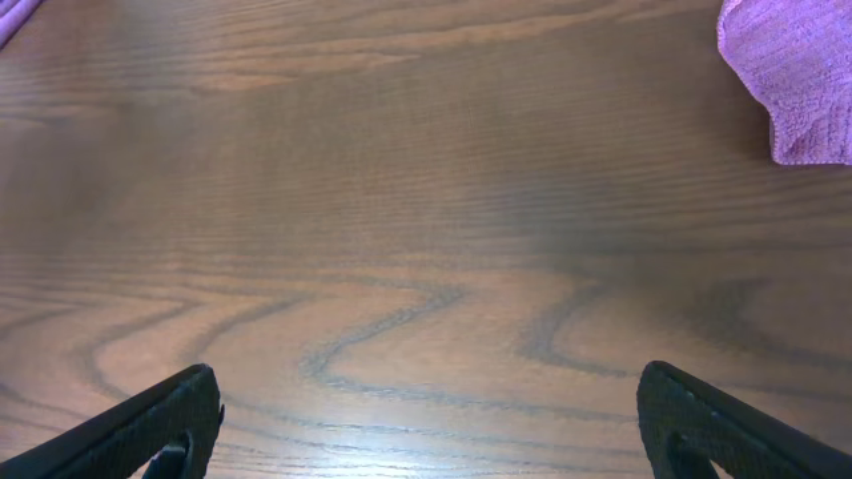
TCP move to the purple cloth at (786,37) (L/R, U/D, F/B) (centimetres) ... right by 20.6 / up by 7.4 / forward by 19.9
